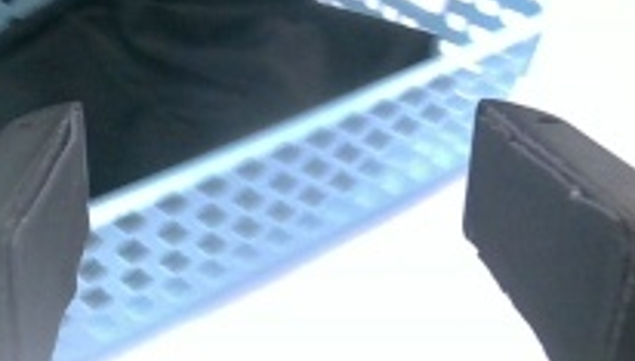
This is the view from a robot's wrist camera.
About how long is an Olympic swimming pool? 50 metres
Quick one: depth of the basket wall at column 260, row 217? 250 millimetres
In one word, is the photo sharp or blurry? Blurry
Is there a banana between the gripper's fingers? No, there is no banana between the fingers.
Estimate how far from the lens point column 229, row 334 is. 266 millimetres
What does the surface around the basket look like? It is a plain, very bright white surface.
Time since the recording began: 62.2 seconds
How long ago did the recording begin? The recording began 62.2 seconds ago.
